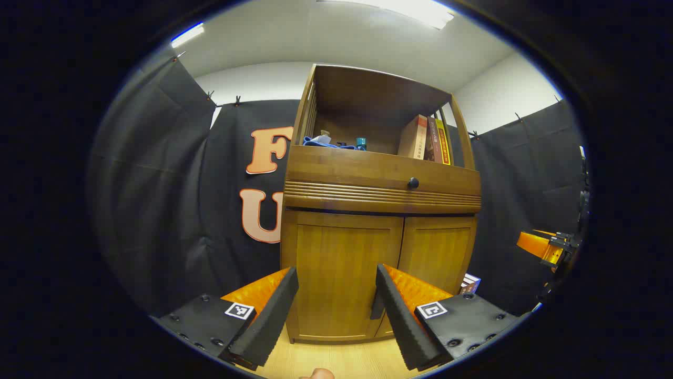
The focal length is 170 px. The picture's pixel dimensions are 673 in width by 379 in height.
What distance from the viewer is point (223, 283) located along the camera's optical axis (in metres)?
0.675

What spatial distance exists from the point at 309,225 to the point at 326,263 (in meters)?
0.109

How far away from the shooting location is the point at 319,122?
787 mm

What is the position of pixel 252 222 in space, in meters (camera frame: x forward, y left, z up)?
(0.747, 0.412, -0.175)

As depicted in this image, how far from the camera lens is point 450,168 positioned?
1.275 feet

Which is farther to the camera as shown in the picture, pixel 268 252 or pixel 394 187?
pixel 268 252

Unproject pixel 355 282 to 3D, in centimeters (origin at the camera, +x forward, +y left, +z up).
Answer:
(34.8, -4.7, -24.7)

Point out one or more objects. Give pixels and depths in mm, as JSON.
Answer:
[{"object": "drawer knob", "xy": [414, 183], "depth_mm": 356}]

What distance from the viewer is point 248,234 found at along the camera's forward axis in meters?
0.746

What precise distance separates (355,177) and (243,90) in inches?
74.62

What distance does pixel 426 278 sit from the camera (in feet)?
1.200

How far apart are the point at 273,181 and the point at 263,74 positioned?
5.814 feet

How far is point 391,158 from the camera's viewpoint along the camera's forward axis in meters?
0.376

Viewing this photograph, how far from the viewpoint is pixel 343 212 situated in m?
0.360

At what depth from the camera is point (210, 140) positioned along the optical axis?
76.9 cm

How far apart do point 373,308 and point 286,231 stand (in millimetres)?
303

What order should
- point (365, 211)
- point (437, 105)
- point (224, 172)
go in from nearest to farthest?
point (365, 211), point (437, 105), point (224, 172)

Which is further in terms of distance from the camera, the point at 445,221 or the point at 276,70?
the point at 276,70
